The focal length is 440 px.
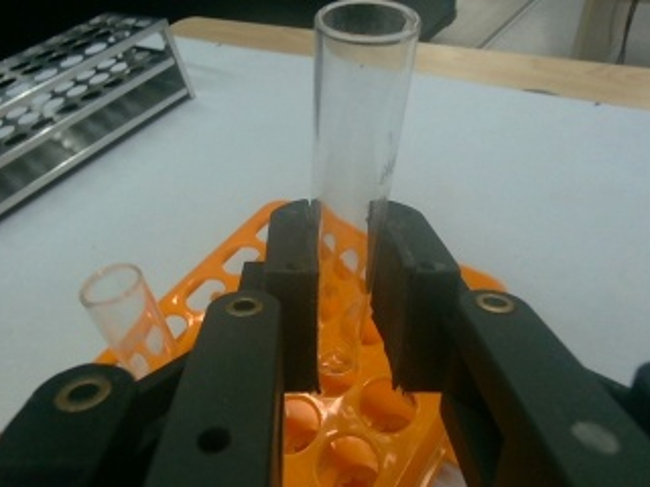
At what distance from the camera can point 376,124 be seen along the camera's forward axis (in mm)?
64

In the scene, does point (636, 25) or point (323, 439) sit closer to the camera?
point (323, 439)

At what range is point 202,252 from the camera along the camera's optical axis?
0.275m

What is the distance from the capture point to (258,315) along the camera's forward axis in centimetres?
6.8

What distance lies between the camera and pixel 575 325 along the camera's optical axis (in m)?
0.204

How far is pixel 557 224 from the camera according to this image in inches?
9.71

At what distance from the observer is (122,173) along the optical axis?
353 mm

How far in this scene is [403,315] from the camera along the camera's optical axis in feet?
0.260

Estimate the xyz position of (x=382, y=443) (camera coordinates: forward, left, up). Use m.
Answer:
(0.133, -0.017, -0.060)

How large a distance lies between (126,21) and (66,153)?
136 millimetres

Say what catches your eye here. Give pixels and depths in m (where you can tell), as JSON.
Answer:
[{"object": "clear glass test tube", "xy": [362, 112]}, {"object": "orange rack", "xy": [328, 406], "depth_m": 0.144}]

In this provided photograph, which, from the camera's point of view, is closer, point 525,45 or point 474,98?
point 474,98

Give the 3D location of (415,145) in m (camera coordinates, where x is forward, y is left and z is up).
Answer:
(0.318, -0.064, 0.070)

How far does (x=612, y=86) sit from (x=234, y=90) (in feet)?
1.075

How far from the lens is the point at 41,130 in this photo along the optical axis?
0.331 m

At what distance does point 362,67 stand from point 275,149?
289 millimetres

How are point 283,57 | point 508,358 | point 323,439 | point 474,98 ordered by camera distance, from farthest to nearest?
1. point 283,57
2. point 474,98
3. point 323,439
4. point 508,358

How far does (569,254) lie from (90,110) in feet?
1.182
